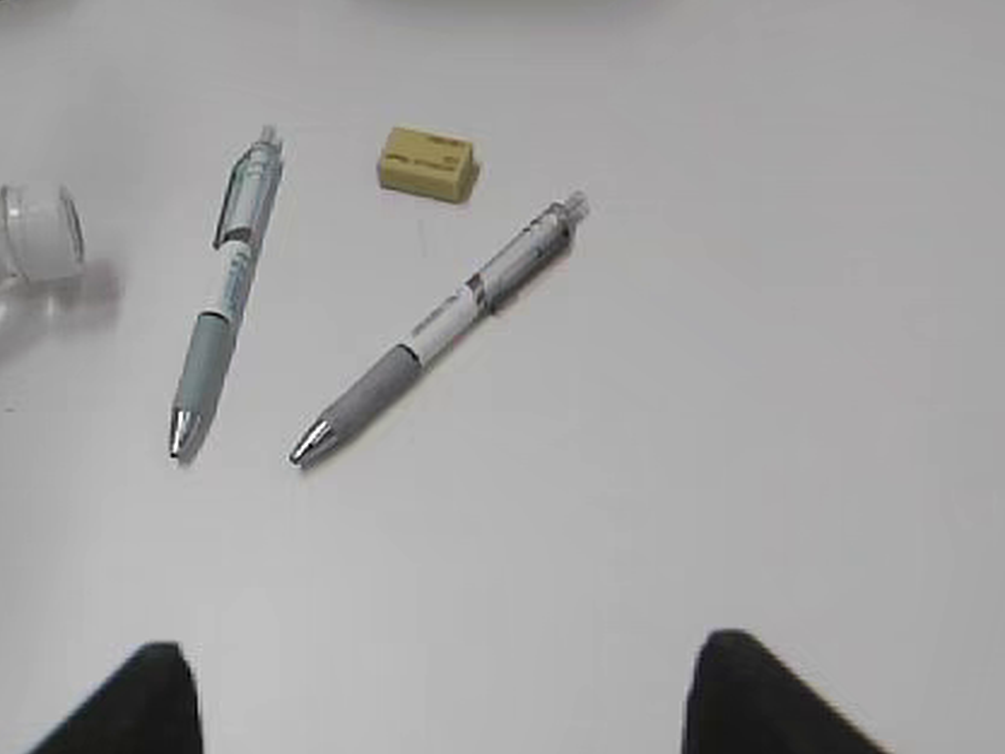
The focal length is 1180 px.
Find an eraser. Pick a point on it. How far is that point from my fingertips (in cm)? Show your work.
Where the fingertips would meet: at (446, 729), depth ≈ 12.1 cm
Eraser: at (422, 165), depth ≈ 43.2 cm
Ahead = object depth - fingertip depth = 43.2 - 12.1 = 31.1 cm
Right of the fingertips ≈ -1.1 cm
Down from the fingertips ≈ -14.1 cm
Total distance = sqrt(ahead^2 + right^2 + down^2) = sqrt(31.1^2 + (-1.1)^2 + (-14.1)^2) = 34.2 cm
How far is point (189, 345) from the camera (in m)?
0.40
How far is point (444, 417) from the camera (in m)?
0.39
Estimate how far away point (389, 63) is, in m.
0.47
